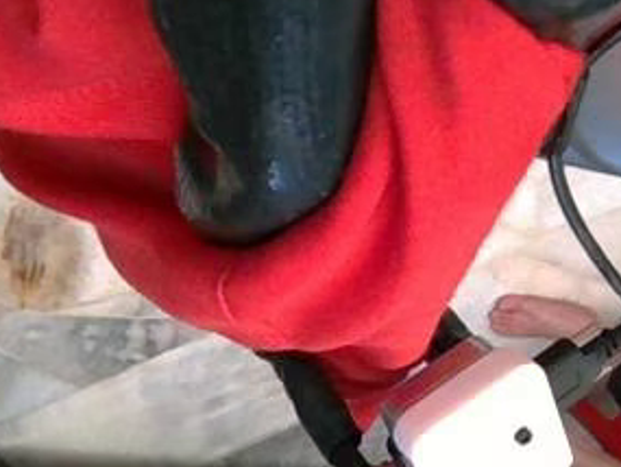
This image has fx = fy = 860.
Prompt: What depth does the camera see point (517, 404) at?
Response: ~244 mm.

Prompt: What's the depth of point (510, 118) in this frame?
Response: ~66 mm.

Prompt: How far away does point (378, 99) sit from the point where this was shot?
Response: ~65 mm.

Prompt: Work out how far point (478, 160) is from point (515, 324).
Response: ~1432 mm.

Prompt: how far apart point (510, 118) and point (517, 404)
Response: ~193 mm.

